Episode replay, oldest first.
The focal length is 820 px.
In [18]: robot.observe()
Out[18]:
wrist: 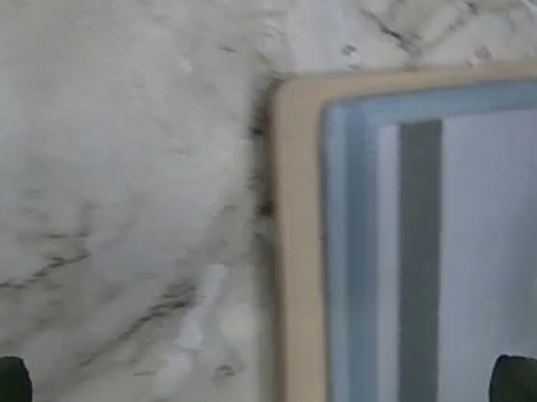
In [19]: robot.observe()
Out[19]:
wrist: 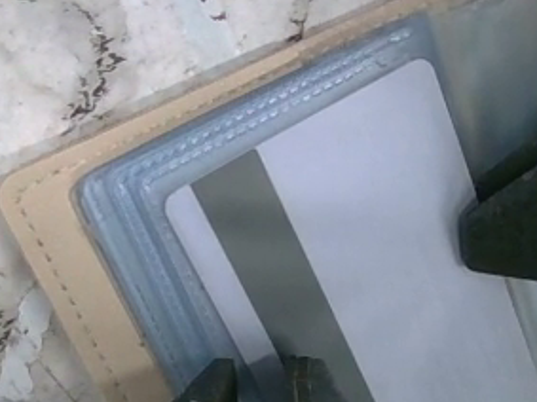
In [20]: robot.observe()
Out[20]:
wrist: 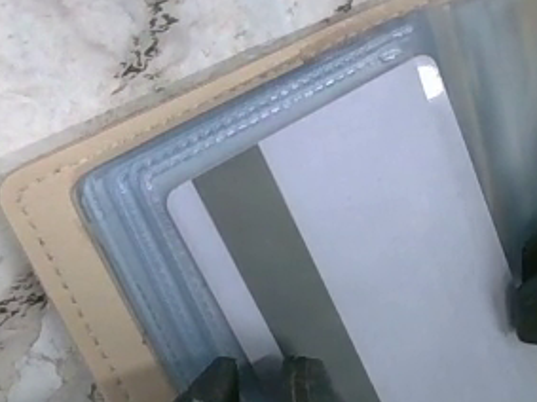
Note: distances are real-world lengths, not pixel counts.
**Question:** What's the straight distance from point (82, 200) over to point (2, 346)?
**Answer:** About 1.2 in apart.

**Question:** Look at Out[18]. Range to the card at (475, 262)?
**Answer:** Estimated at 8.2 in.

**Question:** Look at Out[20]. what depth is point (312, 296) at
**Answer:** I'd estimate 6.0 in.

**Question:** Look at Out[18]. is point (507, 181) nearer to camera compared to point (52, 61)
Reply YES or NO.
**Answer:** NO.

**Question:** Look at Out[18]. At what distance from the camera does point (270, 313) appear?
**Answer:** Somewhere near 8.0 in.

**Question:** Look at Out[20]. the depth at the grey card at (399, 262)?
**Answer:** About 6.1 in from the camera.

